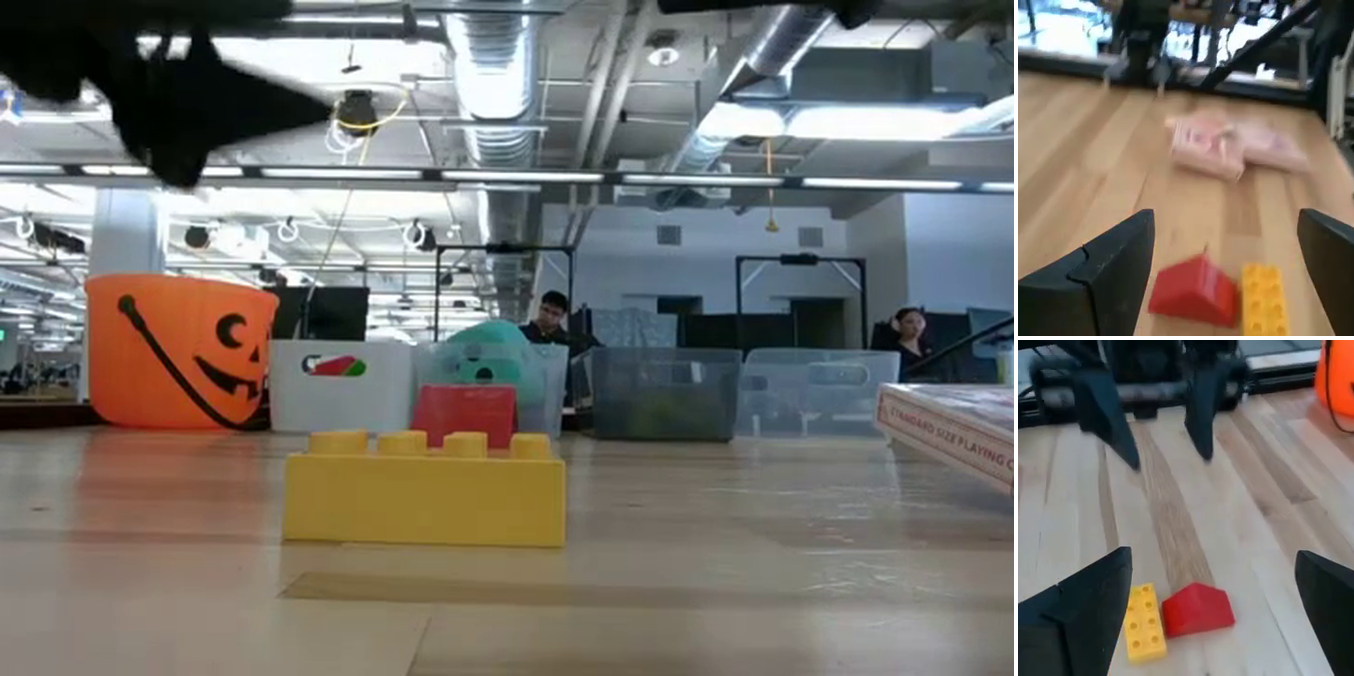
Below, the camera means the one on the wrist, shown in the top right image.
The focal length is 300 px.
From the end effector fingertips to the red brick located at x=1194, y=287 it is 11.7 centimetres.
